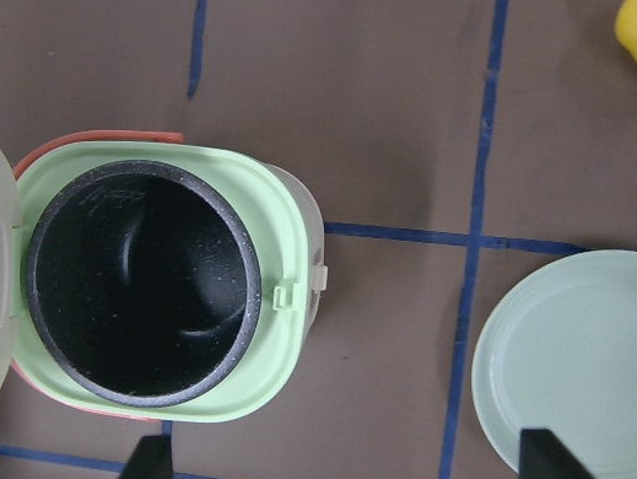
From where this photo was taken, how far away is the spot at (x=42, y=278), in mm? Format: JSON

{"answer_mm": 334}

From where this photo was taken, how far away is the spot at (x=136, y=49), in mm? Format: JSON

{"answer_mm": 488}

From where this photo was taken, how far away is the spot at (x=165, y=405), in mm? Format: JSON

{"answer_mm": 324}

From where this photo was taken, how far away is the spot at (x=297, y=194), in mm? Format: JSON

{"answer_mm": 349}

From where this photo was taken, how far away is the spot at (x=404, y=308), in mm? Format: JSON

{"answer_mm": 480}

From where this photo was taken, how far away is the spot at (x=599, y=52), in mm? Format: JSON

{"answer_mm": 444}

